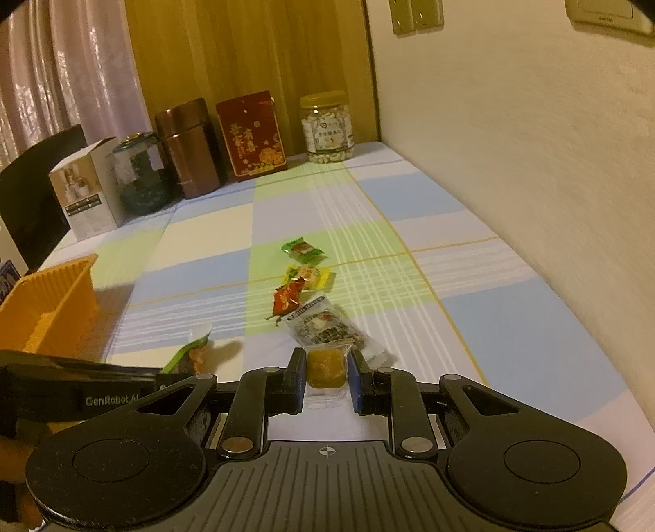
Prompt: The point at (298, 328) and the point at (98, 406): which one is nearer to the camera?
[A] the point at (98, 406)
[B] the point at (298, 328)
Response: [A]

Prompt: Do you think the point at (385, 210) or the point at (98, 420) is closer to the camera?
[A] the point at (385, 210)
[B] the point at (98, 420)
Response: [B]

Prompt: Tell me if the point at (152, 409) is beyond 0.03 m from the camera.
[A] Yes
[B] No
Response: [A]

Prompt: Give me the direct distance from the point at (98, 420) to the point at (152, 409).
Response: 0.017 m

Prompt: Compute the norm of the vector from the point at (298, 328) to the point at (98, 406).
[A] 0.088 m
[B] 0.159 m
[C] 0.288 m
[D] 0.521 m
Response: [B]

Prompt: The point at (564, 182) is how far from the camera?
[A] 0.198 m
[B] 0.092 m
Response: [A]

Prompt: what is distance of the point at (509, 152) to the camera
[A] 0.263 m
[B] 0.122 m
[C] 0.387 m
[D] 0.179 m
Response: [A]

